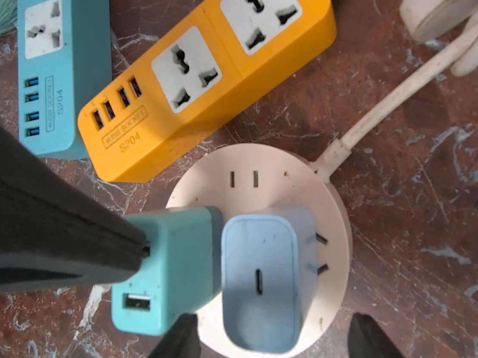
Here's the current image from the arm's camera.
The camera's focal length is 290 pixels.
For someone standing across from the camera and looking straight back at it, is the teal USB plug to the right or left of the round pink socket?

right

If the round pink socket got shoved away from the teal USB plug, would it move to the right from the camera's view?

yes

